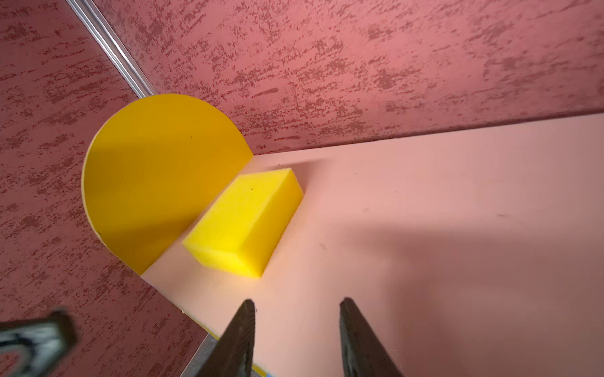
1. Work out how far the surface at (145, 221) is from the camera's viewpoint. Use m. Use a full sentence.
Measured from the camera, the surface at (145, 221) is 0.236 m away.
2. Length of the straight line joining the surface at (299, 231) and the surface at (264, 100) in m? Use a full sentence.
The direct distance between the surface at (299, 231) and the surface at (264, 100) works out to 0.290 m.
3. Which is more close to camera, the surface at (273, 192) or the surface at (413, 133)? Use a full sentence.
Of the surface at (413, 133) and the surface at (273, 192), the one nearer the lens is the surface at (273, 192).
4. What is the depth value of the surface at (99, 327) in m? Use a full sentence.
In camera coordinates, the surface at (99, 327) has a depth of 0.504 m.
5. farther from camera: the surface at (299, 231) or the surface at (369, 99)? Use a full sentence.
Between the surface at (299, 231) and the surface at (369, 99), the one lying at greater depth is the surface at (369, 99).
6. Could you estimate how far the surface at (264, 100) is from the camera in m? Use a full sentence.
Relative to the camera, the surface at (264, 100) sits at a depth of 0.403 m.
